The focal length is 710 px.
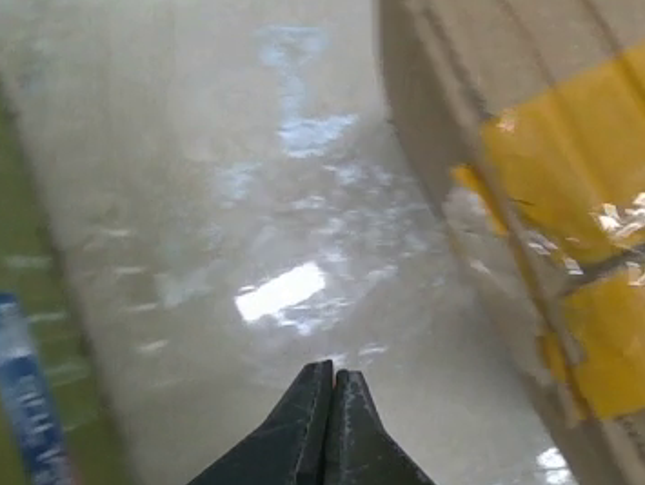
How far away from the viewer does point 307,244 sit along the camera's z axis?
301mm

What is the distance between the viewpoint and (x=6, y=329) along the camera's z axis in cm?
23.6

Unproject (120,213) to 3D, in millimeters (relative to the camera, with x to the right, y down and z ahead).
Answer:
(-87, -12, 313)

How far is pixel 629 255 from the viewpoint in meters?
0.110

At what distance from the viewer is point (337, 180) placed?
0.300 m

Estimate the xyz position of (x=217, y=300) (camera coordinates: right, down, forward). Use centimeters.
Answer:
(-4.4, 2.5, 30.6)

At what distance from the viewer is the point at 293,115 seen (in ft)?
0.998

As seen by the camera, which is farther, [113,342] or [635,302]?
[113,342]

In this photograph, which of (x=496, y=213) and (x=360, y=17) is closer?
(x=496, y=213)

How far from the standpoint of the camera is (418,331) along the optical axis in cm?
29.3

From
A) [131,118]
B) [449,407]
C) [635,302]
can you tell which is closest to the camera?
[635,302]

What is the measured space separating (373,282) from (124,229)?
0.361 feet

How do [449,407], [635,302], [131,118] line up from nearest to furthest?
[635,302]
[449,407]
[131,118]

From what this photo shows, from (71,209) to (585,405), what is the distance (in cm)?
25.6

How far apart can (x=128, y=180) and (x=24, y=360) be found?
99mm

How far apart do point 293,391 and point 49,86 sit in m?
0.243

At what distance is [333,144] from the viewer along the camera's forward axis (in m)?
0.301

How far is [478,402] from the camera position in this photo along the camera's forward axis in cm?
28.9

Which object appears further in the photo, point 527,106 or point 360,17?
point 360,17

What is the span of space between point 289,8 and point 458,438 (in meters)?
0.195

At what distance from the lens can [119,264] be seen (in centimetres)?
31.2

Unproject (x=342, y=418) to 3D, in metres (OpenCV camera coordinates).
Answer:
(0.003, 0.027, 0.109)

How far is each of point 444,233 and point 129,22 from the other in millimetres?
164
